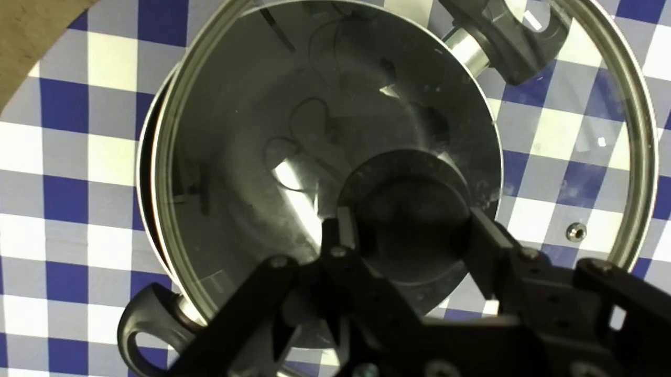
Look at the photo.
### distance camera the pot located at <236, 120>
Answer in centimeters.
roughly 20.2 cm

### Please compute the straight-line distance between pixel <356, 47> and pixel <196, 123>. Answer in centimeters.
roughly 9.1 cm

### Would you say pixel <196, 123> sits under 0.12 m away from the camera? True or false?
false

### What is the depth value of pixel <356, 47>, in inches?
roughly 7.5 in

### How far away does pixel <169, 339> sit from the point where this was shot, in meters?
roughly 0.283 m

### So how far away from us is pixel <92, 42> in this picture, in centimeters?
roughly 32.3 cm

